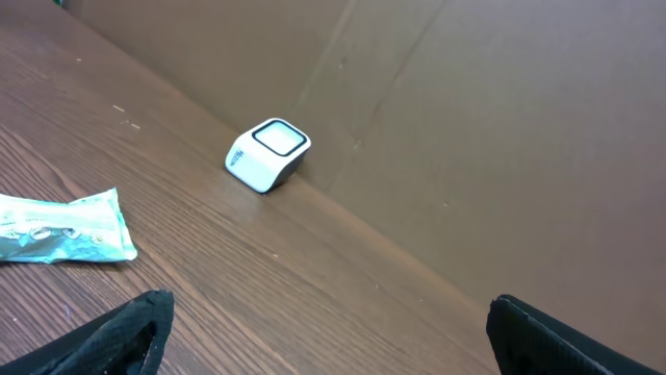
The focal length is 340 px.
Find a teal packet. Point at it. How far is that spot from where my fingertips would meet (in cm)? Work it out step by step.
Where the fingertips would meet: at (329, 310), depth ≈ 9.5 cm
Teal packet: at (62, 231), depth ≈ 26.4 cm
Ahead = object depth − fingertip depth = 26.4 − 9.5 = 16.9 cm
Right of the fingertips ≈ -21.1 cm
Down from the fingertips ≈ 0.1 cm
Straight-line distance = √(ahead² + right² + down²) = √(16.9² + (-21.1)² + 0.1²) = 27.0 cm
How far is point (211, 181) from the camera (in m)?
0.50
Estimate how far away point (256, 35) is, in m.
0.69
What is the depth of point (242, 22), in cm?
69.1
